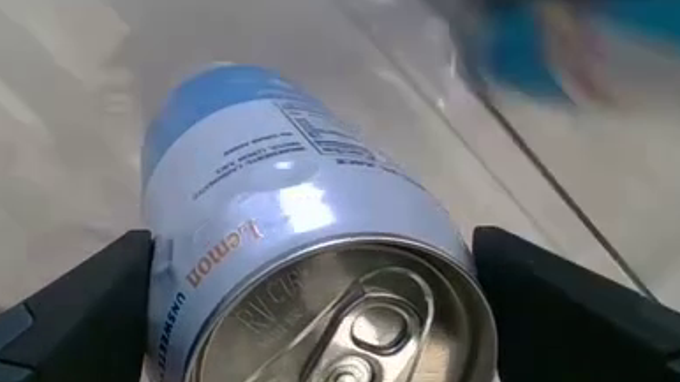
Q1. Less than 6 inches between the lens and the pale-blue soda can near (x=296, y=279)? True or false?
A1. true

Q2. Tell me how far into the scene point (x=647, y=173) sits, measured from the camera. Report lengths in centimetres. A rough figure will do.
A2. around 30 centimetres

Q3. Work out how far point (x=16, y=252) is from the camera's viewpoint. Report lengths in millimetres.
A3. around 235 millimetres

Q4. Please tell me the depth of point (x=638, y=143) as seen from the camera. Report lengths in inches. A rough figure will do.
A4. around 12 inches

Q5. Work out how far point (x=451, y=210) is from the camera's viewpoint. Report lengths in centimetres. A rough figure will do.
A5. around 28 centimetres

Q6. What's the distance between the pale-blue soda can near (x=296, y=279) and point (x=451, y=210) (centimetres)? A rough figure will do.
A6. around 20 centimetres

